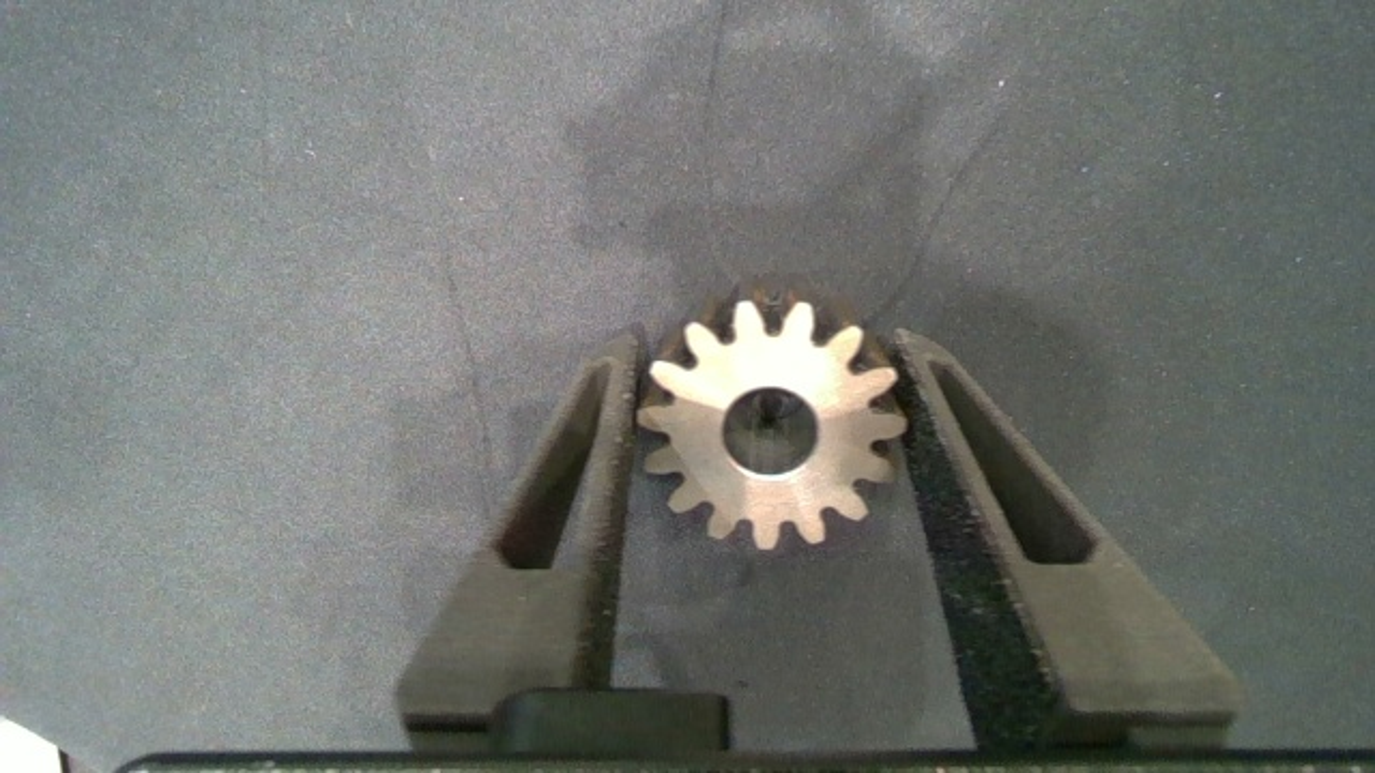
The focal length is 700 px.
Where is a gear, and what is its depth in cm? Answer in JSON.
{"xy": [770, 426], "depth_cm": 12.0}
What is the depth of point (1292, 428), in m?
0.127
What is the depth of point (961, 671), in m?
0.086
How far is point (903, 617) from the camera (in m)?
0.149
